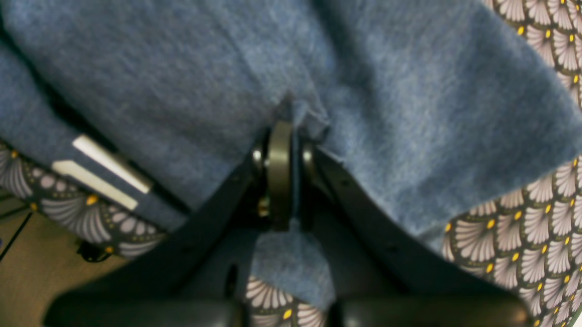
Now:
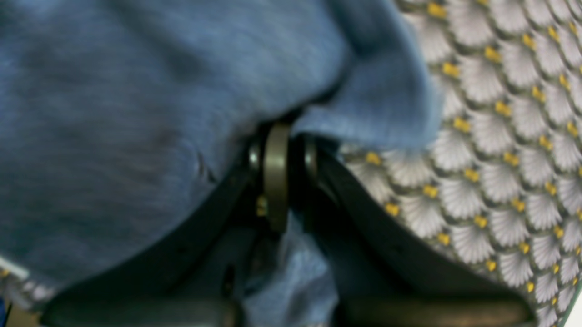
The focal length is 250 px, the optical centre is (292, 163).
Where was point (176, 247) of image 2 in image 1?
on the gripper
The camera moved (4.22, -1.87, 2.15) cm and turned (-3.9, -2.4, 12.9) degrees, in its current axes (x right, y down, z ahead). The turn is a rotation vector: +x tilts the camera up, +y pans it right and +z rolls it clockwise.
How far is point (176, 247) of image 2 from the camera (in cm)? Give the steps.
In image 1: it moves with the camera, so can't triangulate
Depth by eye ≈ 5.8 cm
